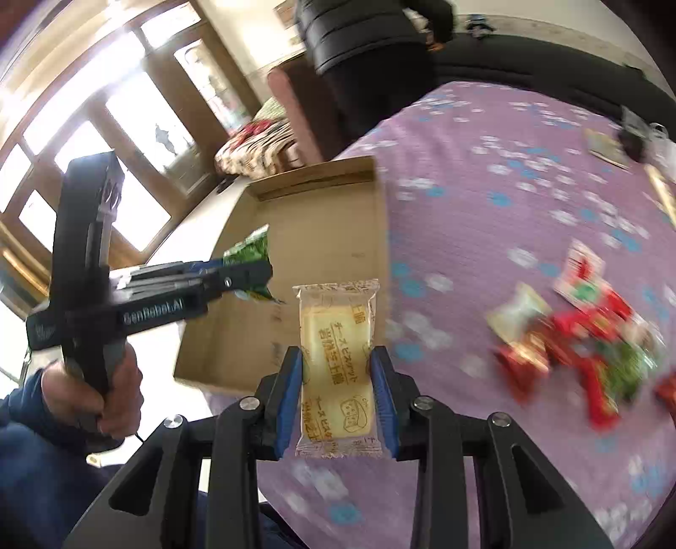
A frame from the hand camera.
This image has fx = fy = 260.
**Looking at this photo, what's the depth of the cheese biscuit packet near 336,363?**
About 12.7 cm.

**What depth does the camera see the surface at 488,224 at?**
About 24.2 cm.

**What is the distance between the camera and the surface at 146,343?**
About 165.7 cm.

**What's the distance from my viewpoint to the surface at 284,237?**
About 32.4 cm.

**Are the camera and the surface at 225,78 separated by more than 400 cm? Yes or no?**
No.

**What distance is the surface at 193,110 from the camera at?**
About 211.5 cm.

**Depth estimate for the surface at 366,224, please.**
About 29.7 cm.

